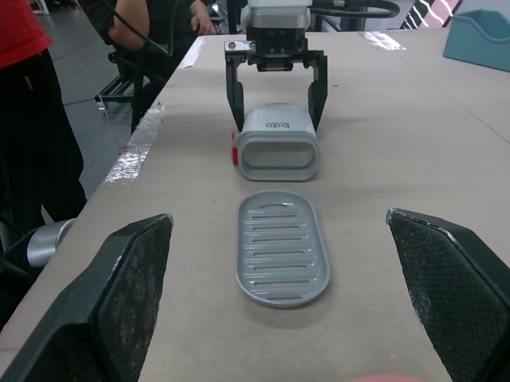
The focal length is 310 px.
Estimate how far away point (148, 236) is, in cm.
8.0
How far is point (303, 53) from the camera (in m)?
0.28
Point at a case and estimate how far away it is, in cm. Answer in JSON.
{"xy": [277, 142], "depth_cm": 24.4}
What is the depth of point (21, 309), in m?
0.17
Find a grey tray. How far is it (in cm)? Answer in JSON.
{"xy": [280, 248], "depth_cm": 19.7}
